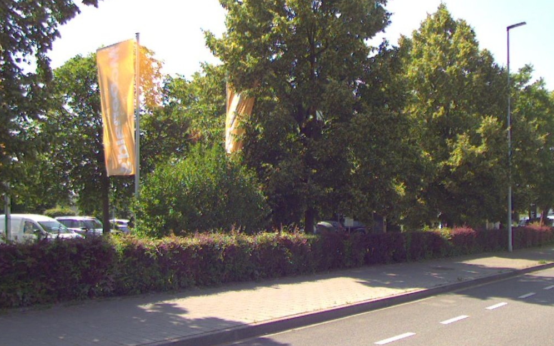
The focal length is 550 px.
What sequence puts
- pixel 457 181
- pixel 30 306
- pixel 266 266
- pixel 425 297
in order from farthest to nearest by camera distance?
pixel 457 181
pixel 266 266
pixel 425 297
pixel 30 306

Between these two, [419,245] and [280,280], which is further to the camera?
[419,245]

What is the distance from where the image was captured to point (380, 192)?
772 inches

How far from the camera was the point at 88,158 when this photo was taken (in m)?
17.9

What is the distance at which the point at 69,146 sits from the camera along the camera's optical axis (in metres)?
18.0

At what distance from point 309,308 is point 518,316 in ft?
10.8

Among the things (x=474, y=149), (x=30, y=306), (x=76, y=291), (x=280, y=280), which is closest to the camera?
(x=30, y=306)

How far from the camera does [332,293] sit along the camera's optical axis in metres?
10.2

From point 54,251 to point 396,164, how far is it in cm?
1264

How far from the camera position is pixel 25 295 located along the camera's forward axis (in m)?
7.96

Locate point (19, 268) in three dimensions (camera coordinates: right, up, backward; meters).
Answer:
(-3.89, -1.39, -7.95)

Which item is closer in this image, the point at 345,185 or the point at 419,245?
the point at 345,185

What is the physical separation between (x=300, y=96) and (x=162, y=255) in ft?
25.2

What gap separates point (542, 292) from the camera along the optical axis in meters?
11.5

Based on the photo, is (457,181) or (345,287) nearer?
(345,287)

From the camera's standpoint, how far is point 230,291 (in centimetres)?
978

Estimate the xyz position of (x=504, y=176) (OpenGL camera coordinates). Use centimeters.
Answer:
(1065, -22, -2656)

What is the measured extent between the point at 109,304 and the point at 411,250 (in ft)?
40.9

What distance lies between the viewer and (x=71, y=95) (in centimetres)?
2153

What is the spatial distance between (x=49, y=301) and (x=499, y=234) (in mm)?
22605

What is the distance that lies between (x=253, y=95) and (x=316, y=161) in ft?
10.2

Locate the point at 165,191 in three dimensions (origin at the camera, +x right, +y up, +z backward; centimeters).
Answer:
(-276, -44, -1337)

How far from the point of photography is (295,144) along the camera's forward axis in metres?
18.0
